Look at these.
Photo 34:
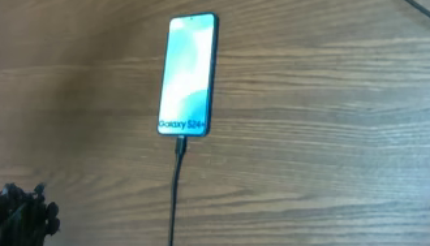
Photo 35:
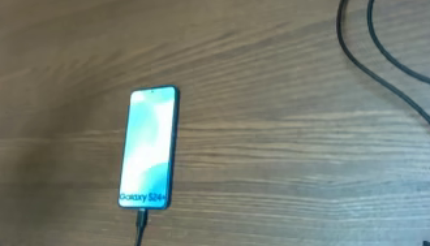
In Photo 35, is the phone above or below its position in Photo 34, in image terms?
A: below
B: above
A: below
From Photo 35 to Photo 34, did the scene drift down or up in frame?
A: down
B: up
B: up
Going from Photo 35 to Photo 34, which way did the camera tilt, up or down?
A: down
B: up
A: down
